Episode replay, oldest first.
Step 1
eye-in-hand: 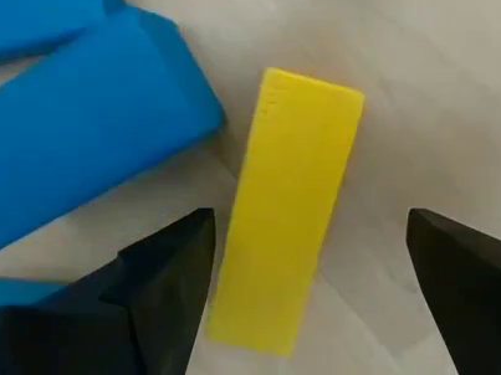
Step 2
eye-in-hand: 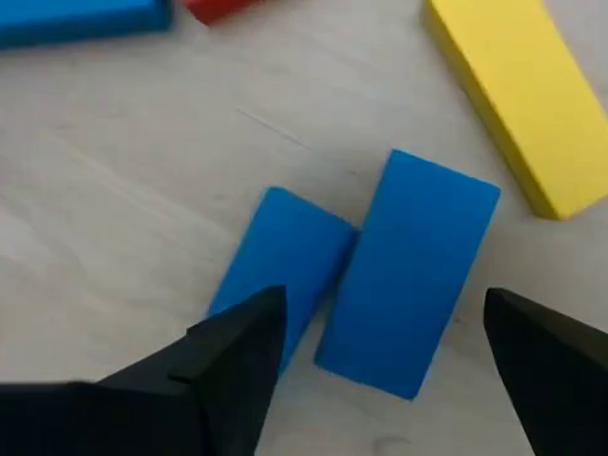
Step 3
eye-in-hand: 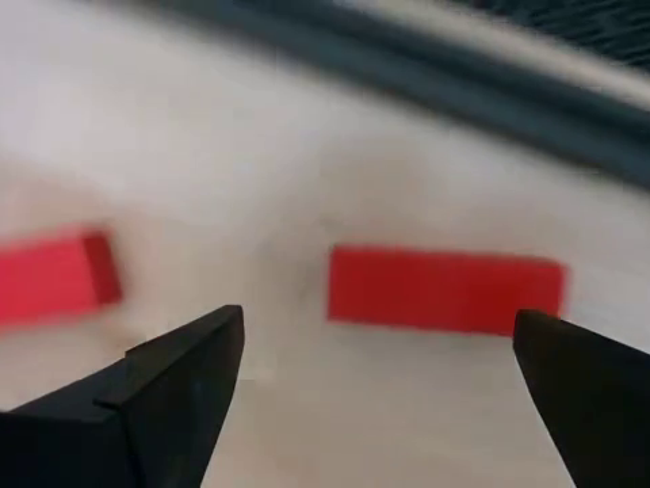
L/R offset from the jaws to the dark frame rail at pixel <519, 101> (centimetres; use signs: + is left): -4.3
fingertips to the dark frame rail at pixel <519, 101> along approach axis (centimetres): 4.5
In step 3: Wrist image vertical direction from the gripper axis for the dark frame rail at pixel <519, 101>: up
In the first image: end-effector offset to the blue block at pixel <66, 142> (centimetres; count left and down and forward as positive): 5.8, -2.7, -1.2
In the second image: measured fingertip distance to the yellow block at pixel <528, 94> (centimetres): 6.8
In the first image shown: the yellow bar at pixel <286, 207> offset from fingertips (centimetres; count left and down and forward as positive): 0.9, -0.7, -0.4
